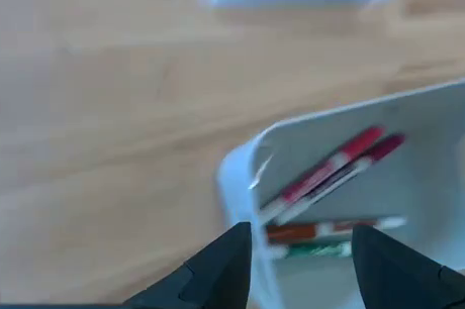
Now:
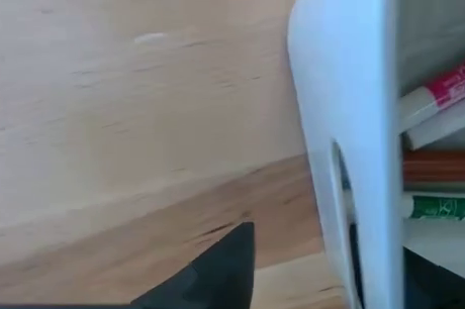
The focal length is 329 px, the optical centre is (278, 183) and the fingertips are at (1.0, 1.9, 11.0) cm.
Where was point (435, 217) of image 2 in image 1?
[297, 258]
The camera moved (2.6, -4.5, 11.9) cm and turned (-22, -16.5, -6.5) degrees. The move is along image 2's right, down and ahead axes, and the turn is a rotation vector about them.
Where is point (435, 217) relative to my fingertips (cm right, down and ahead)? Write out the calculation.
In image 1: (297, 258)
Lens distortion: small
Without the rotation = (297, 258) rotated by (22, 16.5, 6.5) degrees = (395, 137)
Parallax in y = 137 - 217 = -80 px
Pixels from centre = 137 - 183 = -46 px
Depth = (focal length × move down - pixels from centre × move ahead) / parallax = (329 × (-4.5) - (-46) × 11.9) / (-80) = (-1480.5 - (-547.4)) / (-80) = -933.1 / (-80) = 11.7 cm
Right of the camera = (x - centre x) × depth / focal length = (435 - 278) × 11.7 / 329 = 5.6 cm
Down from the camera = (y - centre y) × depth / focal length = (217 - 183) × 11.7 / 329 = 1.2 cm
Offset = (right, down, depth) - fingertips = (5.6, 1.2, 11.7) - (1.0, 1.9, 11.0) = (4.6, -0.7, 0.7) cm
Between the fingers? maybe
